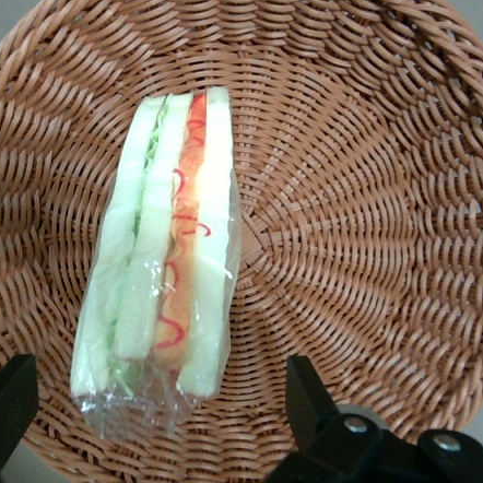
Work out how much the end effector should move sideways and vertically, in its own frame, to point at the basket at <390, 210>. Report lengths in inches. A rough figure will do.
right: 5; up: 2
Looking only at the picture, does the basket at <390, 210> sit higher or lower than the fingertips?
Higher.
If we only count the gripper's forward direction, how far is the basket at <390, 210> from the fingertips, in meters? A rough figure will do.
0.08
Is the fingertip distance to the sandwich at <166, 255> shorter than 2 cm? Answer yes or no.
No.
